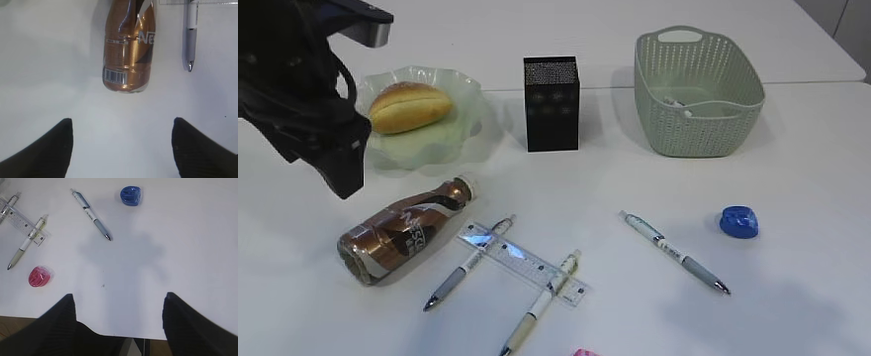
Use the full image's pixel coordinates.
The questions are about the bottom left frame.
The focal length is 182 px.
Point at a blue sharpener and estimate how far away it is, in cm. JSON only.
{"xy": [130, 195], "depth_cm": 37.5}
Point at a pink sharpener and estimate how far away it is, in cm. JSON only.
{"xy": [39, 276], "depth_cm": 38.3}
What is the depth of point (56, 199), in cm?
41.6
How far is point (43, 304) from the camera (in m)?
0.39
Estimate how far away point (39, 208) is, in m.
0.42
